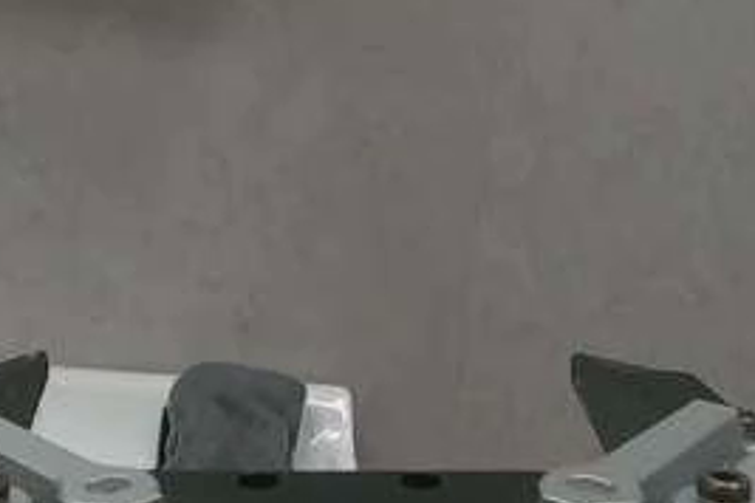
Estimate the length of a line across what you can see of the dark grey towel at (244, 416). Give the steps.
True size ≈ 8.8 cm
Endpoints: (165, 416), (301, 416)
Size in the image = 301 - 165 = 136 px
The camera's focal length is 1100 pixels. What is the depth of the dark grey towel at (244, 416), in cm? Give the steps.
Distance = focal length * true size / size in the image = 1100 * 8.8 / 136 = 71.2 cm
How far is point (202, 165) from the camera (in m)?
0.746
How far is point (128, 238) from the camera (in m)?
0.754
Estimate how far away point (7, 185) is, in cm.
74.2
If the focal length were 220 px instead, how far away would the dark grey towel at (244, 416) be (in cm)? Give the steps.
Distance = focal length * true size / size in the image = 220 * 8.8 / 136 = 14.2 cm
